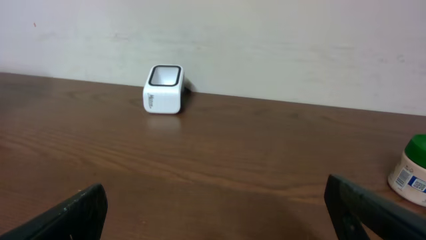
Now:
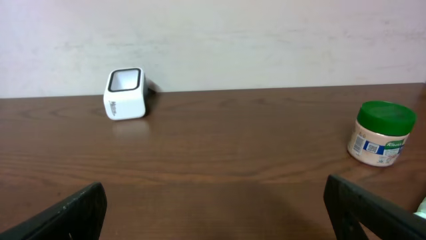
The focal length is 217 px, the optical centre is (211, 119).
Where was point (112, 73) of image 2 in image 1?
[154, 67]
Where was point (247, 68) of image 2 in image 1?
[286, 80]
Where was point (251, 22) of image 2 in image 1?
[298, 34]
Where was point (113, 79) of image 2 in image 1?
[154, 73]
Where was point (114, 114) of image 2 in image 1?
[150, 107]
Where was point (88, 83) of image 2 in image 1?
[130, 73]
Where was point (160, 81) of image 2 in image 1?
[197, 81]
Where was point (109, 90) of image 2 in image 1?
[149, 83]
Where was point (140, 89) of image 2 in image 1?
[178, 86]
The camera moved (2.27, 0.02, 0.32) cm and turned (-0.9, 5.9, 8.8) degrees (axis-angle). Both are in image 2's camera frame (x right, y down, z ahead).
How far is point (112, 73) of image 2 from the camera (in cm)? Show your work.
Match in image 1: (154, 67)
Lens distortion: small
Corrected for the turn = (154, 67) rotated by (0.9, -5.9, -8.8) degrees = (121, 73)
Disparity in x = 121 - 112 = 9 px, too small to triangulate
Depth ≈ 54.5 cm
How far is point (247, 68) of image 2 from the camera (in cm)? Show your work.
Match in image 1: (286, 80)
Lens distortion: small
Corrected for the turn = (286, 80) rotated by (0.9, -5.9, -8.8) degrees = (255, 69)
Disparity in x = 255 - 247 = 8 px, too small to triangulate
Depth ≈ 59.4 cm
